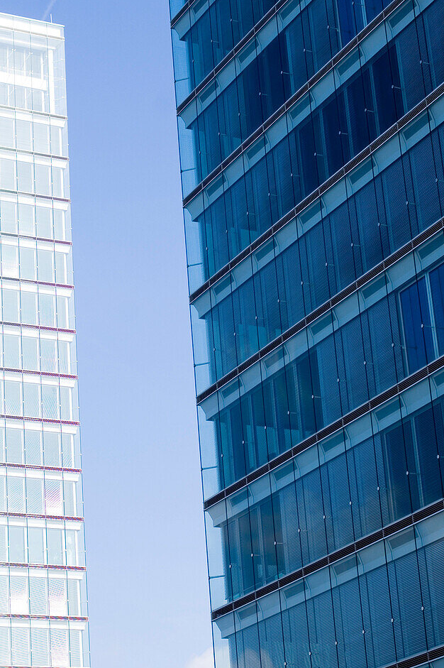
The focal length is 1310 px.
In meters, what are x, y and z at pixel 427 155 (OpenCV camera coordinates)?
(6.58, -5.73, 42.03)

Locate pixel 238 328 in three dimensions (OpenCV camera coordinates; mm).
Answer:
(658, -224, 51811)

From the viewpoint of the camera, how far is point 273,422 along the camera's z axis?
48.7m

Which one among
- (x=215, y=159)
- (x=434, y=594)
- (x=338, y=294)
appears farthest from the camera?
(x=215, y=159)

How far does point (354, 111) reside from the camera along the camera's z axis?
46.5 meters

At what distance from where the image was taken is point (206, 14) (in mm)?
57492

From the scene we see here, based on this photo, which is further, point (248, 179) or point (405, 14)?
point (248, 179)

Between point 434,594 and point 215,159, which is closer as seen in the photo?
point 434,594

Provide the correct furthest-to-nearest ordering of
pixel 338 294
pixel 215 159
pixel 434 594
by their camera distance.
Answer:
pixel 215 159 > pixel 338 294 > pixel 434 594

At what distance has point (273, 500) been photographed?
47920mm

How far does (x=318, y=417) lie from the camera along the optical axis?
46001 millimetres

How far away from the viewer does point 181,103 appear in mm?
58912

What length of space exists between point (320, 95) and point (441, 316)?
39.8 feet

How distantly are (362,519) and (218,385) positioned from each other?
11.8 meters

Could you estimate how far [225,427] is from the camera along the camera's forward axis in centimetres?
5198

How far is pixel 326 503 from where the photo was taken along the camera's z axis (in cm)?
4476

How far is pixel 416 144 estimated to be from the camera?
4265cm

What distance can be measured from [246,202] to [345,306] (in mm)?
9046

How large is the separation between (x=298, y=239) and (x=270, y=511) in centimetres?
1006

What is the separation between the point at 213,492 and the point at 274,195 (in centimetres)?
1192

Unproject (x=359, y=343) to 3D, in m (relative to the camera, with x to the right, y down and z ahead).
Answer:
(4.63, 0.33, 44.24)

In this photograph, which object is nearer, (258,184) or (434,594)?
(434,594)

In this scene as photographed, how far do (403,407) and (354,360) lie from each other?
3445mm
